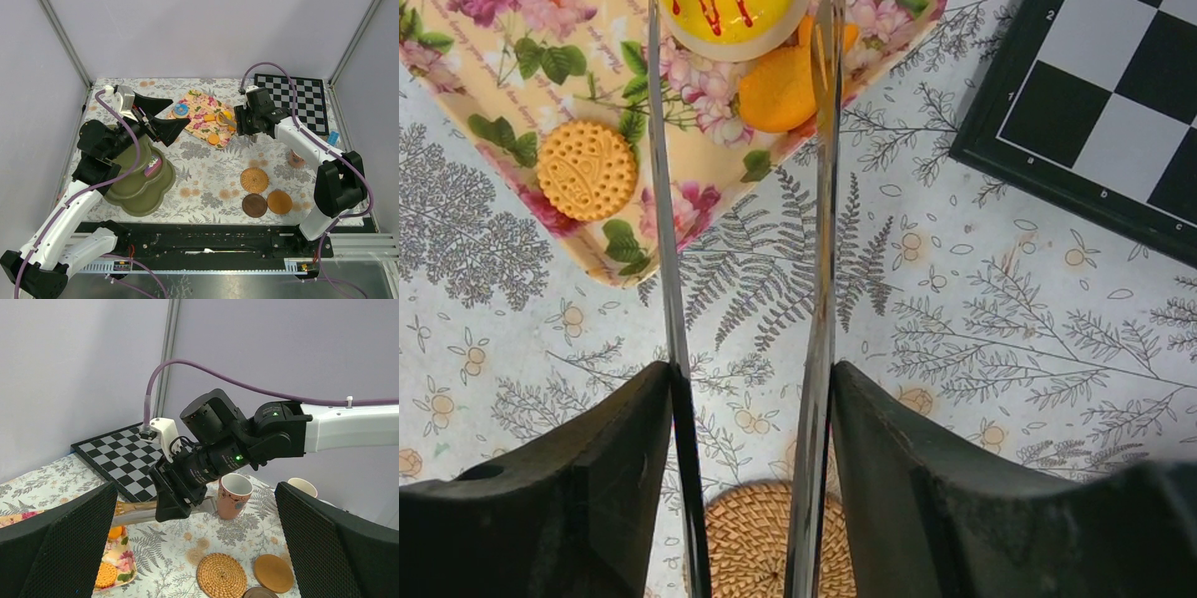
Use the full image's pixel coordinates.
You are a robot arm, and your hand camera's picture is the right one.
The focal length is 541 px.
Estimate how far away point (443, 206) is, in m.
0.281
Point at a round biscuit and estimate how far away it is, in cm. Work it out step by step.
Location: (585, 168)
Endpoints: (587, 120), (587, 222)
Size in the image = 222 - 120 = 102 px
Real size ≈ 4.8 cm
Depth = focal length · real size / size in the image = 541 · 4.8 / 102 = 25.5 cm
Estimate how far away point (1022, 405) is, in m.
0.273
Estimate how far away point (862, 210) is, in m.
0.264
